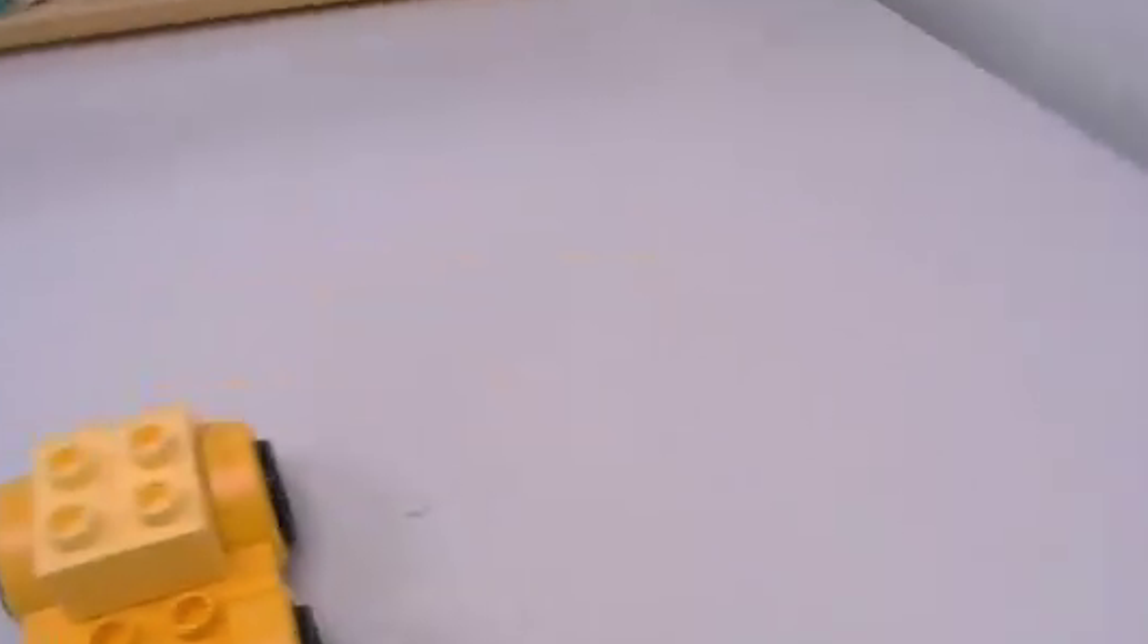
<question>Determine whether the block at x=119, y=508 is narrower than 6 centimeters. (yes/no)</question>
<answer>yes</answer>
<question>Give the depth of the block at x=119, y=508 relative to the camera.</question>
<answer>approx. 16.8 centimeters</answer>
